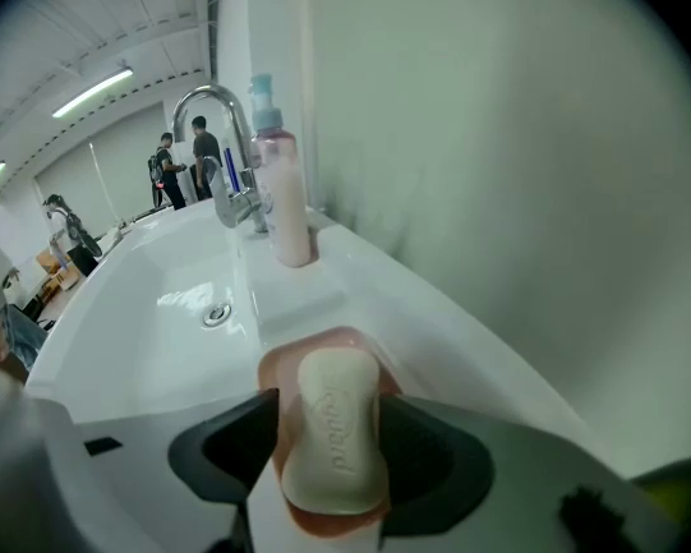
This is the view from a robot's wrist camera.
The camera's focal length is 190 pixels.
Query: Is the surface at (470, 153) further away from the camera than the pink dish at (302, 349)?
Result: yes
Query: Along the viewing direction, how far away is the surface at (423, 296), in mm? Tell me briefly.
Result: From where the picture was taken, the surface at (423, 296) is about 123 millimetres away.
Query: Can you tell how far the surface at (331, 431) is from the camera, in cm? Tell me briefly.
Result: The surface at (331, 431) appears at a camera distance of 7.5 centimetres.
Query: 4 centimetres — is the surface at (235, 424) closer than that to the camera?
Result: no
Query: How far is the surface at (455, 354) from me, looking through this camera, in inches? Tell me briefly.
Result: From where the picture was taken, the surface at (455, 354) is about 3.8 inches away.
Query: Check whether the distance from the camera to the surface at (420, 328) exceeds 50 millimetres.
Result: yes
